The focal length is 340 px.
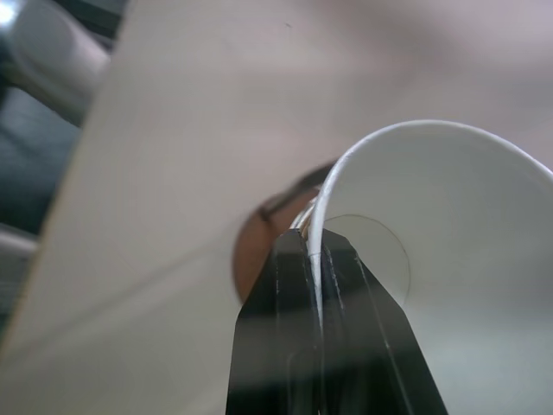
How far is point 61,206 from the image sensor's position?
21.5cm

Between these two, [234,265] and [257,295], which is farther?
[234,265]

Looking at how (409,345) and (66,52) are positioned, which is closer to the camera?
(409,345)

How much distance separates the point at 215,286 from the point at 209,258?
19 mm

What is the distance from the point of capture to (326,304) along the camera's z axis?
0.065 meters

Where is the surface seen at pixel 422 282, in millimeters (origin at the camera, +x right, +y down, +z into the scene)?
(65, 32, 147)

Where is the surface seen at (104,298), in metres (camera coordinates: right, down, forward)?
(-0.106, 0.057, 0.212)

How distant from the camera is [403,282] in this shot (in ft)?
0.501

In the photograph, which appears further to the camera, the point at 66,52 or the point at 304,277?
the point at 66,52

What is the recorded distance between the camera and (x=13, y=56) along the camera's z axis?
1.068ft

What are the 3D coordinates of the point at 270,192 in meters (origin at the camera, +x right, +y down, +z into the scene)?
(-0.001, -0.011, 0.242)

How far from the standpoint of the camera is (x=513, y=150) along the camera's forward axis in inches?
3.66

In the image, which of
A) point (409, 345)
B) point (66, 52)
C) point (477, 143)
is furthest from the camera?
point (66, 52)

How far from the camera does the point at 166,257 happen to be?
0.223 metres

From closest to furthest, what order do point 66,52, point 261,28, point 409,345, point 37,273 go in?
point 409,345, point 37,273, point 261,28, point 66,52

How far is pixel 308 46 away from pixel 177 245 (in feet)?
0.593

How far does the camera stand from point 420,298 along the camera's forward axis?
14.6 centimetres

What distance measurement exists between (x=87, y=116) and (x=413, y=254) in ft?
0.715

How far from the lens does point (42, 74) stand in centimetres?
34.9

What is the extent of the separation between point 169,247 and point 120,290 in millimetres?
40

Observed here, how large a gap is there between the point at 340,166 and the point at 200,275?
167 millimetres

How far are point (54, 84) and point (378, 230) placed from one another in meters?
0.379

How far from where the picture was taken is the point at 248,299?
6.7 cm
